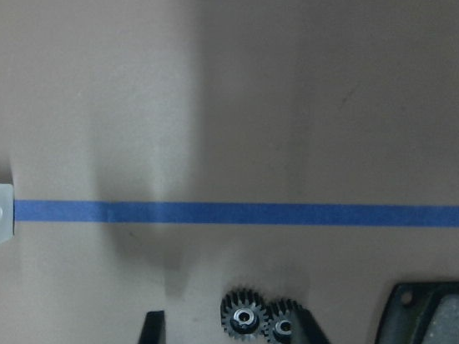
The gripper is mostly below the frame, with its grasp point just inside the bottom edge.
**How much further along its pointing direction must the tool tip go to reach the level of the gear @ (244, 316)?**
22 mm

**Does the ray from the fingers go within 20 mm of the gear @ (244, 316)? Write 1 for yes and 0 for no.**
1

